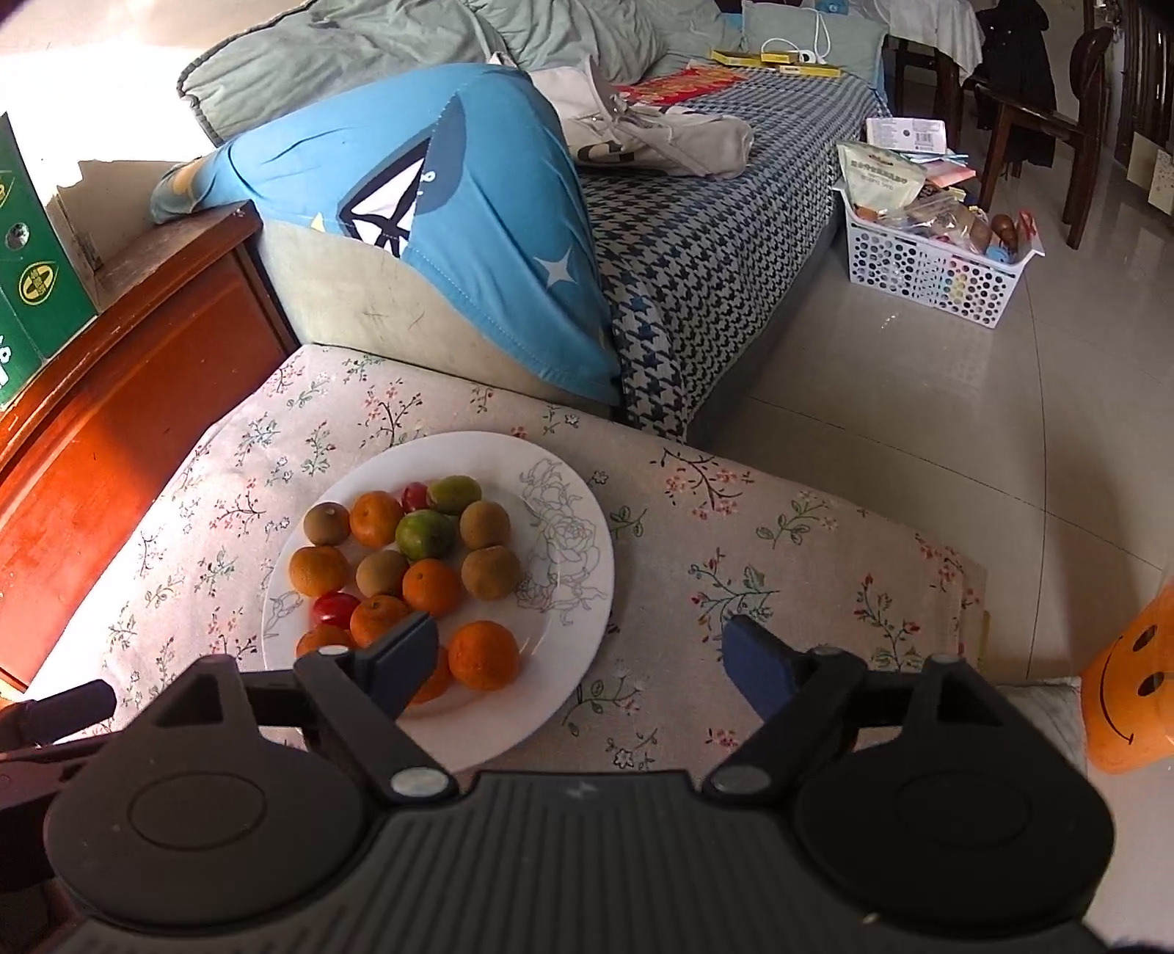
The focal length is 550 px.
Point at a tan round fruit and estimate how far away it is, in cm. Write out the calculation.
Position in the image: (491, 571)
Opposite edges: (461, 580), (521, 566)
Size in the image = sqrt((521 - 461)^2 + (580 - 566)^2) = 62 px
Actual size ≈ 3.0 cm
Distance = focal length * actual size / size in the image = 550 * 3.0 / 62 = 26.6 cm
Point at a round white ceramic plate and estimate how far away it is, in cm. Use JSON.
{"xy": [556, 614], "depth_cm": 25.4}
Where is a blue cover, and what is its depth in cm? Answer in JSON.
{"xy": [413, 164], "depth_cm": 25.5}
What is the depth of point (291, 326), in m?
0.473
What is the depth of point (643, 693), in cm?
23.5
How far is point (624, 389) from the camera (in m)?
0.392
